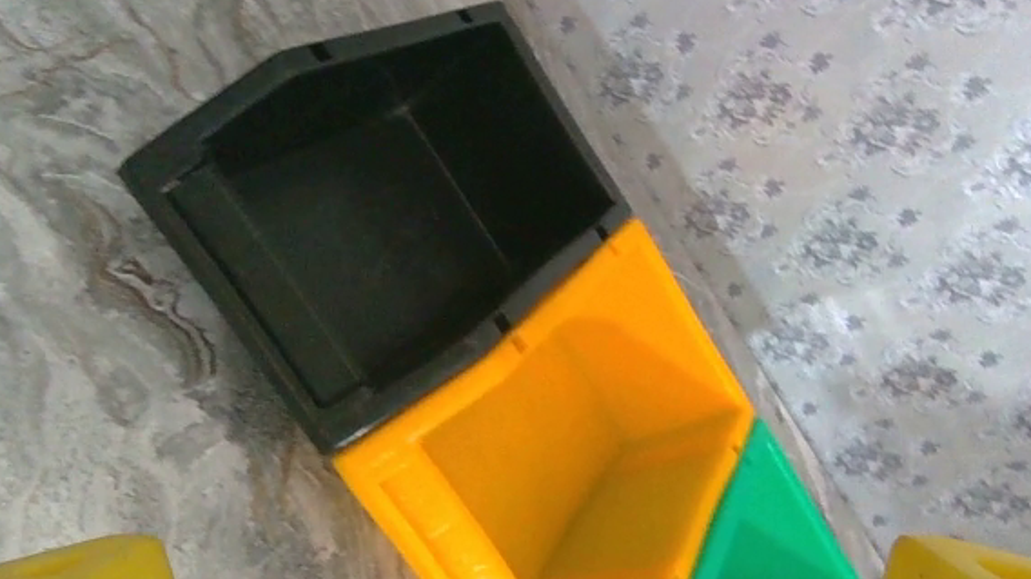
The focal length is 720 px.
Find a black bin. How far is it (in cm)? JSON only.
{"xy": [374, 202], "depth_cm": 34.1}
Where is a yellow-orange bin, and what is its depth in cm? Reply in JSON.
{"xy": [549, 489], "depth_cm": 35.1}
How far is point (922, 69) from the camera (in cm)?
42.1
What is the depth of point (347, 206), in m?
0.328
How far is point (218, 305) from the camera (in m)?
0.243
